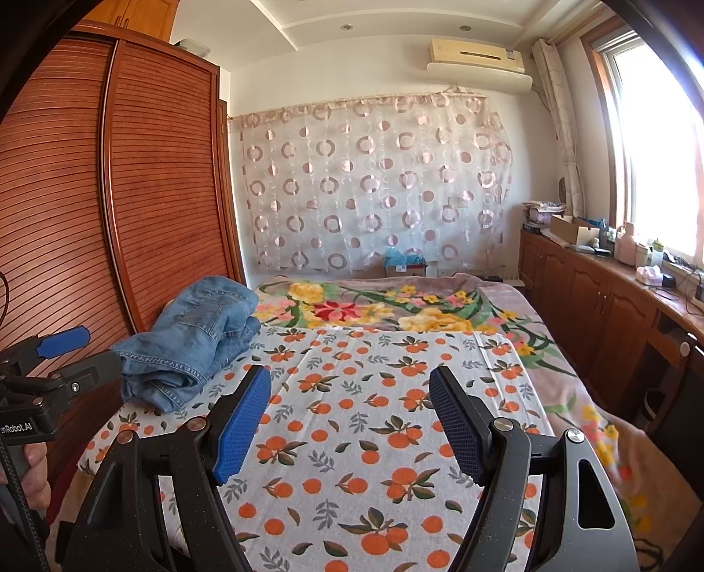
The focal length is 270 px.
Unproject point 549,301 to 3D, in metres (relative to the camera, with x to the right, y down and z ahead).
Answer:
(1.278, 0.004, 1.447)

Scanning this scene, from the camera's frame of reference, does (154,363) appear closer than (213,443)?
No

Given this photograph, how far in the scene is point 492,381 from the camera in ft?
1.13

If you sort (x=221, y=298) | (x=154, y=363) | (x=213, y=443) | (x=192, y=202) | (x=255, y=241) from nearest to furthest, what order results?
(x=213, y=443) < (x=154, y=363) < (x=221, y=298) < (x=192, y=202) < (x=255, y=241)

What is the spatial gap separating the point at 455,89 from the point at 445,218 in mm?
1047

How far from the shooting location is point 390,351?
17.66 inches

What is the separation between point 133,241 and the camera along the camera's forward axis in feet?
2.22

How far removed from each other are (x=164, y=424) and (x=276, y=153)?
2078 millimetres

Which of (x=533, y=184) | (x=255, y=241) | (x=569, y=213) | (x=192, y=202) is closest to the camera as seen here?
(x=192, y=202)

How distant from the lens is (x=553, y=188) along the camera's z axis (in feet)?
5.22

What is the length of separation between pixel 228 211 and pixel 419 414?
1.33 meters

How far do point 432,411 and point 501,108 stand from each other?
221.3 cm

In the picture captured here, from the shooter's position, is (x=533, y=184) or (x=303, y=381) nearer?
(x=303, y=381)

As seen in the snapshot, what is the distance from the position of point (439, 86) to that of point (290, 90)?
1.16 meters

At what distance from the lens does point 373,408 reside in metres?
0.33

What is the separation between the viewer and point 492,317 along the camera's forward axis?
1034 mm

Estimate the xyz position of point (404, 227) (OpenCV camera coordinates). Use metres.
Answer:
(0.391, -0.557, 1.993)

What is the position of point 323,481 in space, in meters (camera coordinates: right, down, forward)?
(-0.030, 0.184, 0.234)

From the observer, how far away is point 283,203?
201.4cm

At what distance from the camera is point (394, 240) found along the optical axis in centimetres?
204.0

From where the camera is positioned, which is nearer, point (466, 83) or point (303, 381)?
point (303, 381)

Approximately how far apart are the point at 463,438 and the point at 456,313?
1.09m

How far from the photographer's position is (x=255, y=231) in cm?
211.8
